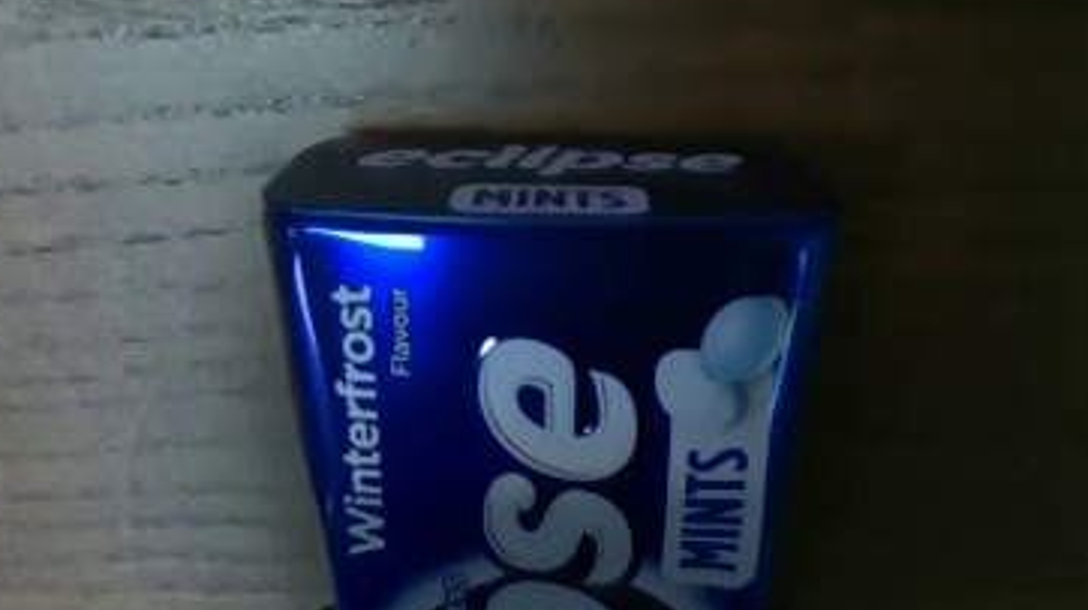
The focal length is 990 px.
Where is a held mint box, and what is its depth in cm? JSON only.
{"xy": [554, 509], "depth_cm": 6.9}
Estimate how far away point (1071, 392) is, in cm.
9.5
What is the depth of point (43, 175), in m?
0.09
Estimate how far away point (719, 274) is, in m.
0.06
